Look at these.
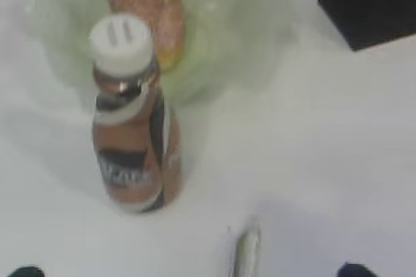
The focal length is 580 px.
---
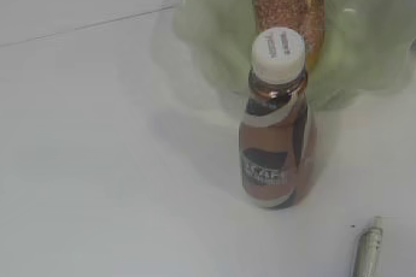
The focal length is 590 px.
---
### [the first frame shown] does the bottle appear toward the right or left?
Left

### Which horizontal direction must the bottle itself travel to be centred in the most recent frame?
Left

